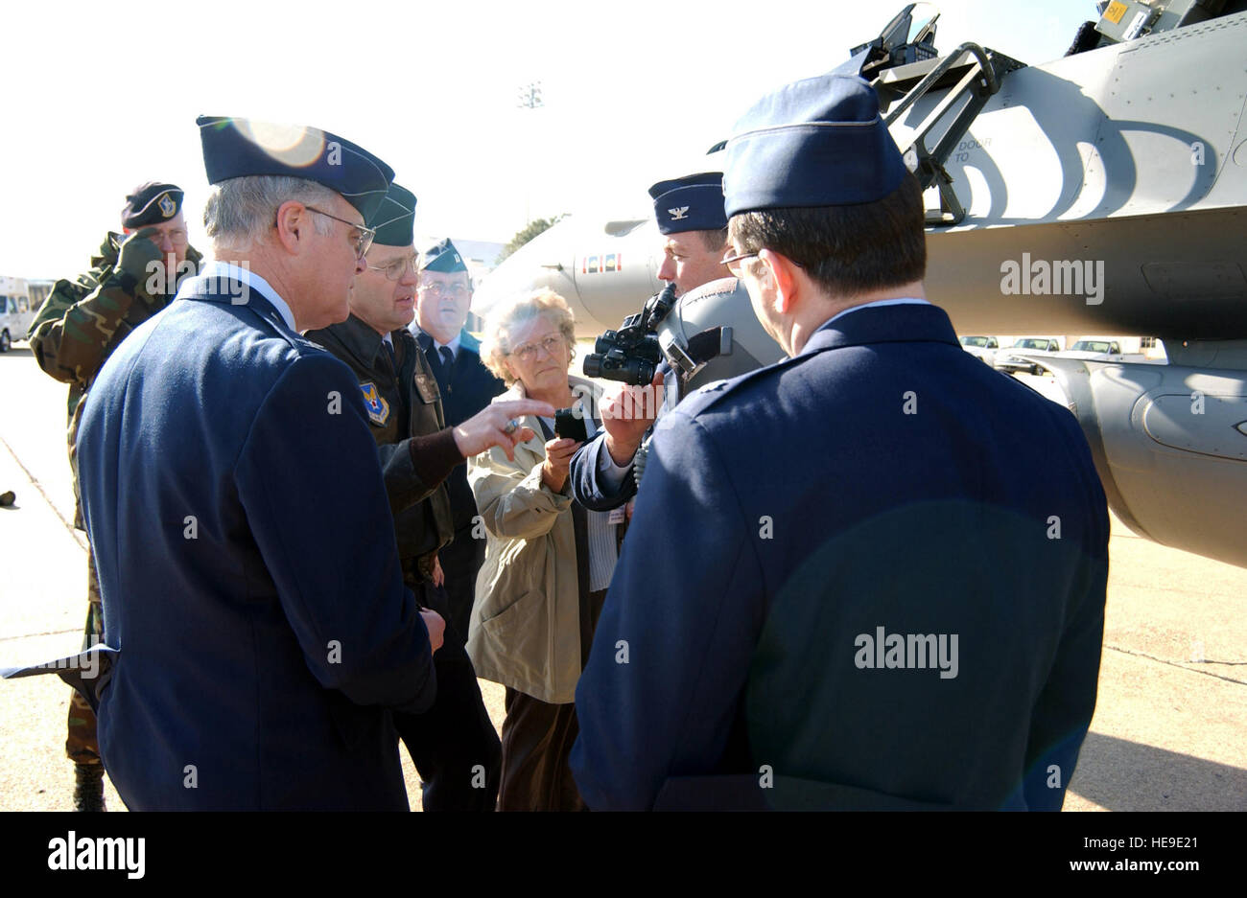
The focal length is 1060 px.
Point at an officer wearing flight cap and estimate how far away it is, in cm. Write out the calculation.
Position in the image: (846, 528)
Edge pixels: (846, 807), (851, 80)
Span in pixels = sqrt((851 - 846)^2 + (807 - 80)^2) = 727 px
Real span ≈ 82.6 cm
Depth = focal length * real span / span in pixels = 1060 * 82.6 / 727 = 120.4 cm
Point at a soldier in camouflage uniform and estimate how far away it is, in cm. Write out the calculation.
Position in the image: (82, 356)
Edge pixels: (78, 805), (137, 187)
Span in pixels = sqrt((137 - 78)^2 + (805 - 187)^2) = 621 px
Real span ≈ 150.2 cm
Depth = focal length * real span / span in pixels = 1060 * 150.2 / 621 = 256.4 cm
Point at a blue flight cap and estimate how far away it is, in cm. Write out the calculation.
Position in the image: (292, 158)
Edge pixels: (199, 133), (389, 181)
Span in pixels = sqrt((389 - 199)^2 + (181 - 133)^2) = 196 px
Real span ≈ 28.5 cm
Depth = focal length * real span / span in pixels = 1060 * 28.5 / 196 = 154.1 cm
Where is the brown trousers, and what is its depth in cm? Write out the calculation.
Position in the image: (545, 739)
Edge pixels: (523, 809), (587, 594)
Span in pixels = sqrt((587 - 523)^2 + (809 - 594)^2) = 224 px
Real span ≈ 47.6 cm
Depth = focal length * real span / span in pixels = 1060 * 47.6 / 224 = 225.2 cm
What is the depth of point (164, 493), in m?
1.365
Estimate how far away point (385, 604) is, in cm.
144.0
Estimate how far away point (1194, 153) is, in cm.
300.1
